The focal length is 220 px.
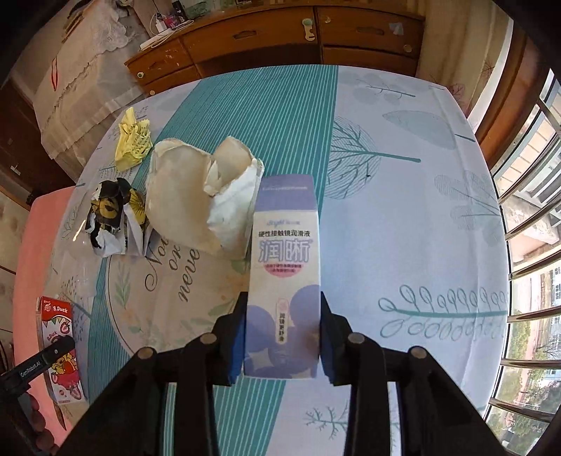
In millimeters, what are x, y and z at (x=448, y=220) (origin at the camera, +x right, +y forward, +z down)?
(133, 133, -17)

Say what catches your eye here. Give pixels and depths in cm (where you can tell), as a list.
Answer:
- white-and-purple box (286, 274): 10.1 cm
- window bars (526, 228)

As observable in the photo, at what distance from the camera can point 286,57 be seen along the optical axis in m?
0.55

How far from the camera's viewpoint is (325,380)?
0.12 metres

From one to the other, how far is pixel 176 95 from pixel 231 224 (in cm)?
33.2

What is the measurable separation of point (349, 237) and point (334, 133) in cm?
10.3

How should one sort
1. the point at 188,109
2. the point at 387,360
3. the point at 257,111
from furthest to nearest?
1. the point at 188,109
2. the point at 257,111
3. the point at 387,360

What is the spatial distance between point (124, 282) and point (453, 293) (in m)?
0.28

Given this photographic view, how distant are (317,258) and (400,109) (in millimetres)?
206

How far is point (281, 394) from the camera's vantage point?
11.7 centimetres

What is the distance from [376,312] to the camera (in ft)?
0.41

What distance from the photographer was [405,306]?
0.12m

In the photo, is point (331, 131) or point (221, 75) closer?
point (331, 131)

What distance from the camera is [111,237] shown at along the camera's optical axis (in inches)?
5.69

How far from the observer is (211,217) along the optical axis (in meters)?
0.10

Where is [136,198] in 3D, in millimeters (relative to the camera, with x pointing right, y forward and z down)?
(-123, 149, -37)

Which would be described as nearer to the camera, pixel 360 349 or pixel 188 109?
pixel 360 349

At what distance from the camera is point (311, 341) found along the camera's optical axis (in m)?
0.09
